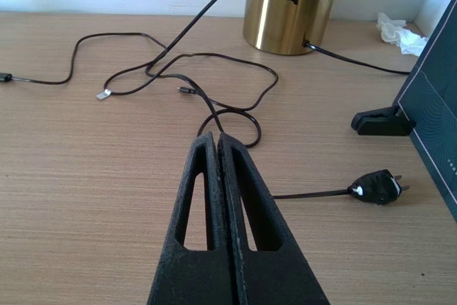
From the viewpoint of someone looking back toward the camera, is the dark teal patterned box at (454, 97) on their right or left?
left
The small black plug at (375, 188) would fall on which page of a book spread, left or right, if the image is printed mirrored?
left
